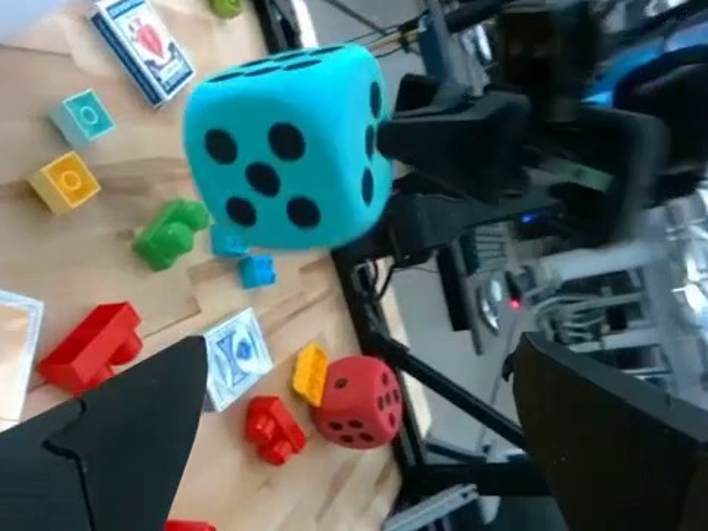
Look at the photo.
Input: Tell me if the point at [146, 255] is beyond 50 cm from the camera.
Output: No.
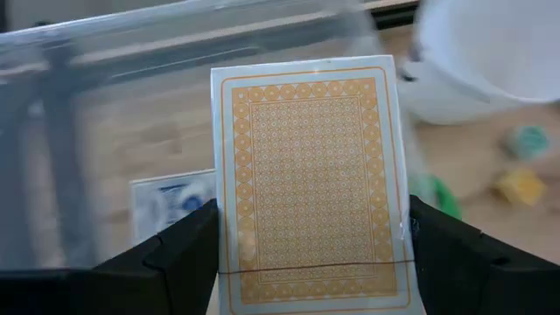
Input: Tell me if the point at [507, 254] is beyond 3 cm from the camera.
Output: Yes.
